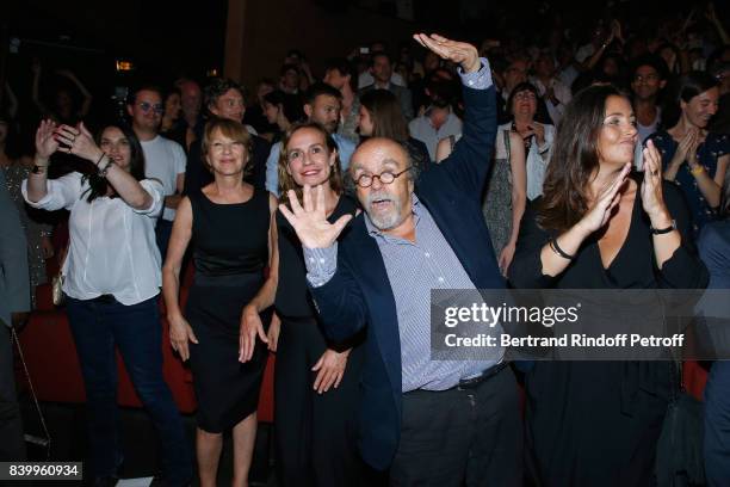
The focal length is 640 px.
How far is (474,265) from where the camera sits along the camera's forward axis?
218 cm

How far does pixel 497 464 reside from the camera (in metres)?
2.17

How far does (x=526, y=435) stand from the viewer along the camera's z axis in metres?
2.24

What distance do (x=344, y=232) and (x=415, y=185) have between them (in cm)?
34

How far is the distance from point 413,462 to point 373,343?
1.43ft

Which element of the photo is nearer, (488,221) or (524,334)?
(524,334)

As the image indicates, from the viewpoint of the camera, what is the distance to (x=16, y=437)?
287 cm

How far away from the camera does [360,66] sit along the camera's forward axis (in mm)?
8297

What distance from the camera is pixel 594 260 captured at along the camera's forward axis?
2.08 meters

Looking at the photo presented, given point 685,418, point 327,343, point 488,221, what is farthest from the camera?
point 488,221

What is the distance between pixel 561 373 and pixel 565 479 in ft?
1.17

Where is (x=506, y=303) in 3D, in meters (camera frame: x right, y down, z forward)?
(0.49, 0.21, 2.21)

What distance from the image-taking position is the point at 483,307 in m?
2.20

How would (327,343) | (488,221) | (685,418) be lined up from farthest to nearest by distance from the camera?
1. (488,221)
2. (327,343)
3. (685,418)

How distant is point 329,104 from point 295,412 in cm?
209

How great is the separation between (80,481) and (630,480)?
2.77 meters

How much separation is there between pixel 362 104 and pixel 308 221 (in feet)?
6.74

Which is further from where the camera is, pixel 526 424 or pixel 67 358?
pixel 67 358

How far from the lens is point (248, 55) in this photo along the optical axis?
359 inches

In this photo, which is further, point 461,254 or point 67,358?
point 67,358

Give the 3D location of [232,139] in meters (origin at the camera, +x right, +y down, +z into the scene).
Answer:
(-0.63, -0.49, 3.01)

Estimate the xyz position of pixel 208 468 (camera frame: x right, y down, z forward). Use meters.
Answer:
(-0.75, 1.08, 3.05)

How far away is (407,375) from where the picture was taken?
2.12 metres
